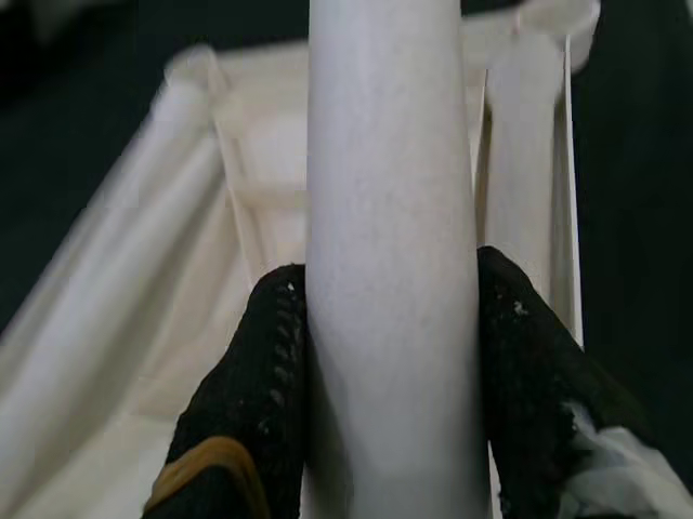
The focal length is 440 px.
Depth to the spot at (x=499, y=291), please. The spot at (x=499, y=291) sits about 75 millimetres away.
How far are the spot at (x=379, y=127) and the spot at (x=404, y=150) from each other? Approximately 6 millimetres.
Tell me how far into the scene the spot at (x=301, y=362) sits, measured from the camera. Roughly 72 millimetres from the viewpoint.
